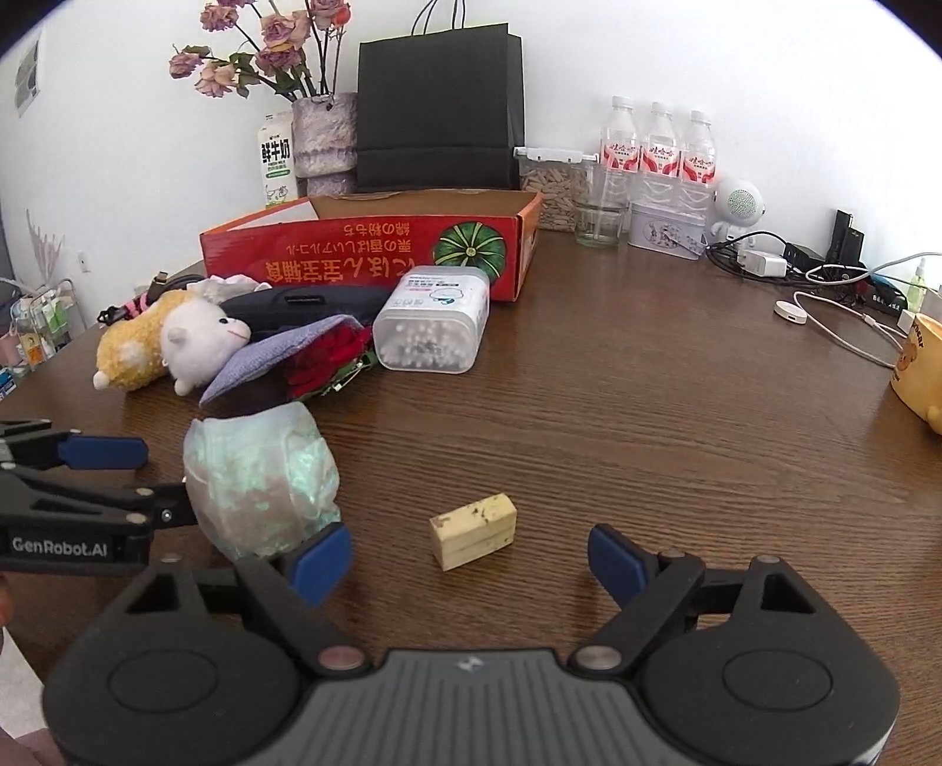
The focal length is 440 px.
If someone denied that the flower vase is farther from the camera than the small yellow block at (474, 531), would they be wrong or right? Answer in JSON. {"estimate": "wrong"}
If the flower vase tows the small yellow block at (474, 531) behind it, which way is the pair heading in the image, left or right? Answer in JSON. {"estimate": "left"}
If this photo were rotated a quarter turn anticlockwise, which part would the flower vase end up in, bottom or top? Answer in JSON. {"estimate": "bottom"}
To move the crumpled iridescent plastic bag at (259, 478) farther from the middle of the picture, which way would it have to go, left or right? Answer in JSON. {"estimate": "left"}
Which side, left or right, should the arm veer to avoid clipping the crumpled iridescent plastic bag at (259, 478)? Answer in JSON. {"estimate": "right"}
